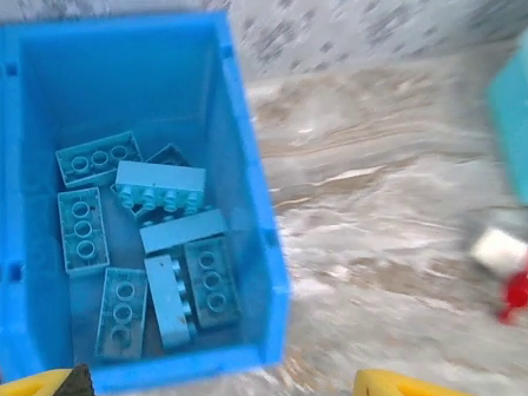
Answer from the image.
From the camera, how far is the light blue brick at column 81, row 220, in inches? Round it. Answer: 14 inches.
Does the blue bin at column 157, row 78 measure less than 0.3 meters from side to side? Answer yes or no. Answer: Yes.
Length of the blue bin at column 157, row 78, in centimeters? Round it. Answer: 24 centimeters.
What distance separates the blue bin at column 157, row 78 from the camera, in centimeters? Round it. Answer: 36 centimeters.
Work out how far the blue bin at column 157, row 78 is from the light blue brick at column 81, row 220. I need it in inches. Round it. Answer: 5 inches.
